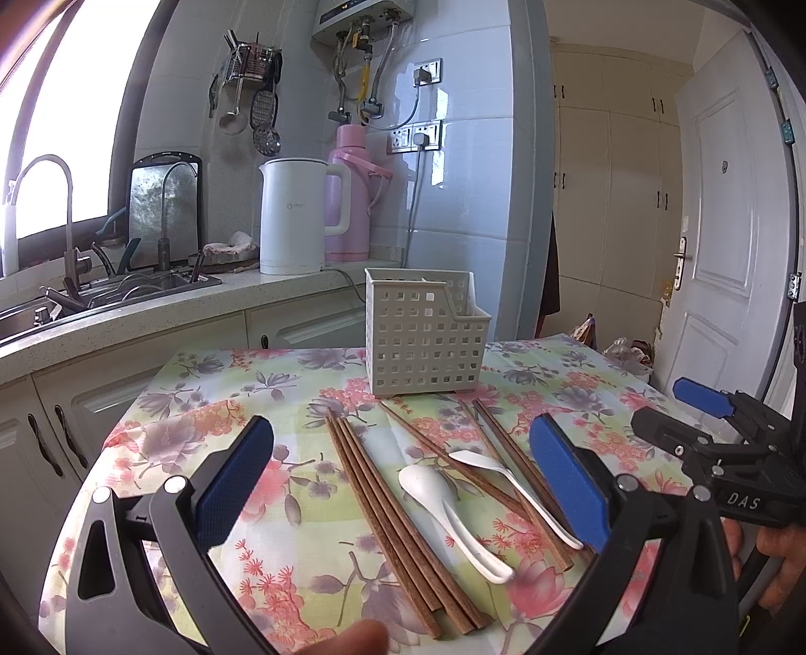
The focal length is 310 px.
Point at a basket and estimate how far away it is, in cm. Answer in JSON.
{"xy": [423, 343], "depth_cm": 36.4}
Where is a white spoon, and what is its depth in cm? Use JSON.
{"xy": [449, 509], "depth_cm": 21.6}
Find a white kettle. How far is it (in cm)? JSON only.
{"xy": [295, 217], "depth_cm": 57.8}
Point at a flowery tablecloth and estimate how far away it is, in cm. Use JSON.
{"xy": [212, 432], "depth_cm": 28.0}
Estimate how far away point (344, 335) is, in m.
0.78
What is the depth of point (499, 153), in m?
0.61
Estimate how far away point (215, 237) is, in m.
0.80
